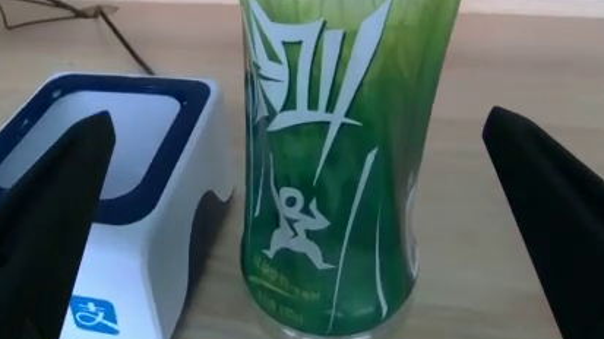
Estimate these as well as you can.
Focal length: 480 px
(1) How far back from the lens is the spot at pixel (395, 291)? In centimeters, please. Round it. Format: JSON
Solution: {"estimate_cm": 17}
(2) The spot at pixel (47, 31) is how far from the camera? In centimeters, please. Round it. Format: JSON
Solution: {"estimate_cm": 48}
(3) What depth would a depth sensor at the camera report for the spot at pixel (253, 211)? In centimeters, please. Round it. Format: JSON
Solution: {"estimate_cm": 16}
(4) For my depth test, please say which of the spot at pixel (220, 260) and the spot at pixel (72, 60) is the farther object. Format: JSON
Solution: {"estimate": "spot at pixel (72, 60)"}
